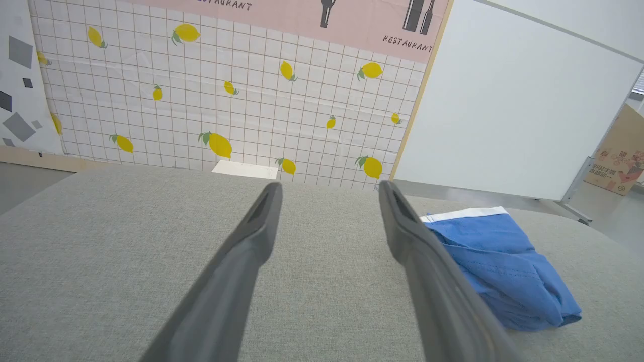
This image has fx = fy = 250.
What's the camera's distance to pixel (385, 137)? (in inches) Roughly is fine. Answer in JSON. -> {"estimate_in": 37}
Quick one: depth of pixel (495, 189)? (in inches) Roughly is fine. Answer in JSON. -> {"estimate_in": 50}
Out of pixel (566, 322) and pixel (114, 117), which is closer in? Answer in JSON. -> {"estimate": "pixel (566, 322)"}
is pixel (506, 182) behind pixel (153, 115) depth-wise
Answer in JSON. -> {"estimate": true}
